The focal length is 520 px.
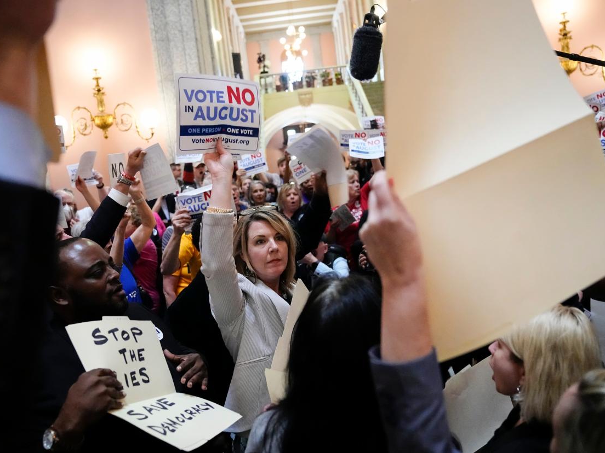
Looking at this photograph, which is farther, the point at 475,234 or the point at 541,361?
the point at 541,361

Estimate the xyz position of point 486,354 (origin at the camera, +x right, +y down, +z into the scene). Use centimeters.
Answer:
(87, 60, 248)

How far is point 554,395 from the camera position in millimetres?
1439

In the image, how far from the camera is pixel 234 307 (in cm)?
191

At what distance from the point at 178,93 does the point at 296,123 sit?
2675 cm

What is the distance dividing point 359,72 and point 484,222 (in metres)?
1.44

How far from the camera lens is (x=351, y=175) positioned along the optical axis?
5.40 m

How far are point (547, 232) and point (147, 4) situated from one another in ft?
33.5

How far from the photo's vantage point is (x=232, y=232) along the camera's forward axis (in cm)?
182

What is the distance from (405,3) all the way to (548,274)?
1.45ft

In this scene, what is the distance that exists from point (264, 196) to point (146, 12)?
581cm

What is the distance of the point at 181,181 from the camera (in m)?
7.46

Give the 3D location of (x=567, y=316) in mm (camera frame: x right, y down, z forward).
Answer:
(767, 261, 1527)

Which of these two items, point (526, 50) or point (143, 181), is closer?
point (526, 50)

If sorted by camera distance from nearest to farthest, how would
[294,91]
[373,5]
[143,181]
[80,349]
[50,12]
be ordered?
[50,12]
[80,349]
[373,5]
[143,181]
[294,91]

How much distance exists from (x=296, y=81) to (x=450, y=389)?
72.3 ft

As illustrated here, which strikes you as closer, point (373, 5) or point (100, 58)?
point (373, 5)

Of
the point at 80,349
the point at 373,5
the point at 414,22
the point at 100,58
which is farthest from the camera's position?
the point at 100,58

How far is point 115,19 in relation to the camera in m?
8.95

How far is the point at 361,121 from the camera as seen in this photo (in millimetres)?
7023

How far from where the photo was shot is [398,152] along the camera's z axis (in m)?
0.72

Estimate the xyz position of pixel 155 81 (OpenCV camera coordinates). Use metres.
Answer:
(-2.68, -2.65, 9.46)

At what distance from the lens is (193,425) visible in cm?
149
